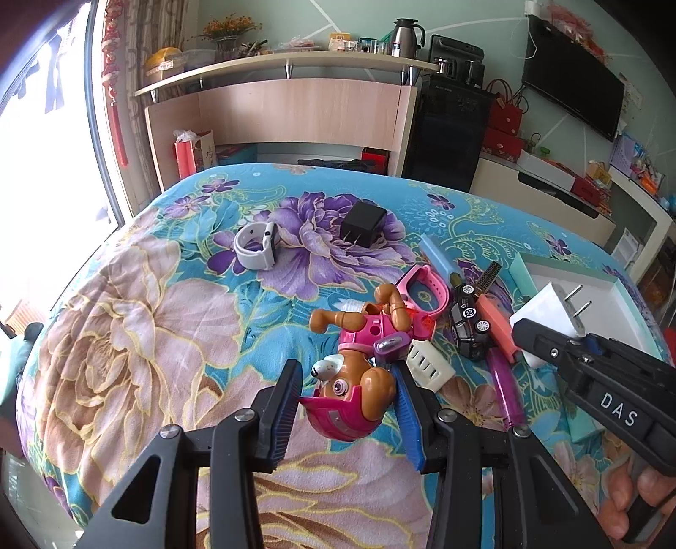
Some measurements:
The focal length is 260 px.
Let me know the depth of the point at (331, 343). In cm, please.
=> Looks like 19.6 cm.
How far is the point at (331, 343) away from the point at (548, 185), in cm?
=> I'd say 163.5 cm.
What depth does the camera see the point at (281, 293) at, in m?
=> It's 0.227 m away.
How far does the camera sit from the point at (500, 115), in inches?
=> 38.9 in or so.
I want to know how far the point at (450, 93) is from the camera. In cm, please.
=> Around 82.2 cm.
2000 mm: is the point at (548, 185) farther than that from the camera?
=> Nope
